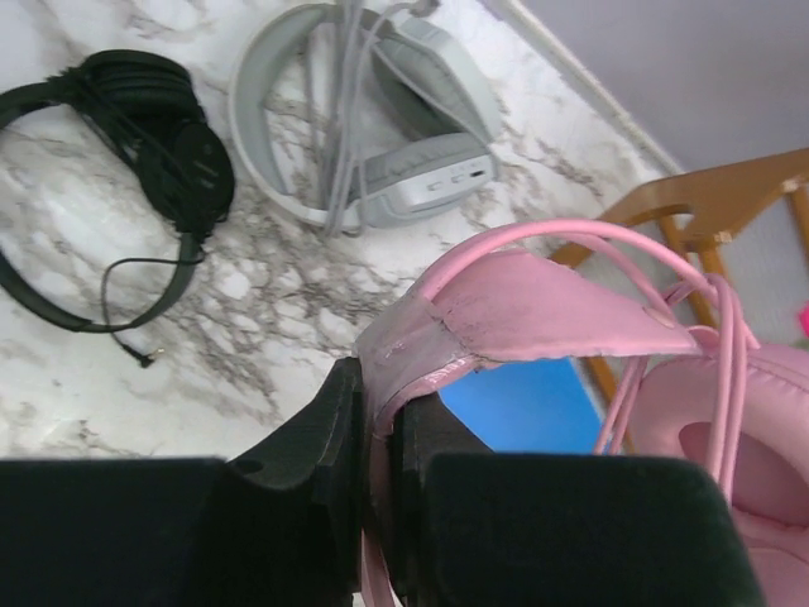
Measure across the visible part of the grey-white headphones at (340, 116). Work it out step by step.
Actual size ≈ 20.1 cm
Edges: (232, 131), (494, 96)
Size in the image = √((494 − 232)² + (131 − 96)²) = 264 px
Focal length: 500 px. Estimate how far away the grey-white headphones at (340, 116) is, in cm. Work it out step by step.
Distance from the camera = focal length × actual size ÷ size in the image = 500 × 20.1 ÷ 264 = 38.1 cm
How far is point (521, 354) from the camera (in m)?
0.112
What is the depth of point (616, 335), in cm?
11.8
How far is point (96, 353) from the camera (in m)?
0.357
